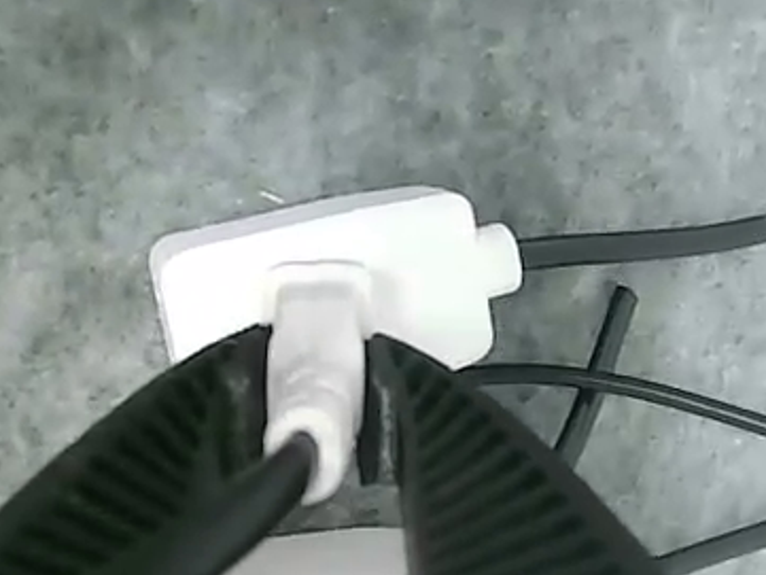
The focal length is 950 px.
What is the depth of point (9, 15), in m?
0.13
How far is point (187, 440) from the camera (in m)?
0.10
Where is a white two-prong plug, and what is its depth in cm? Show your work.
Position in the image: (317, 321)
Opposite edges: (269, 377), (361, 388)
Size in the image = √((361 - 269)² + (388 - 377)²) = 93 px
True size ≈ 1.1 cm
Depth = focal length · true size / size in the image = 950 · 1.1 / 93 = 11.2 cm
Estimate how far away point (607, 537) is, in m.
0.09
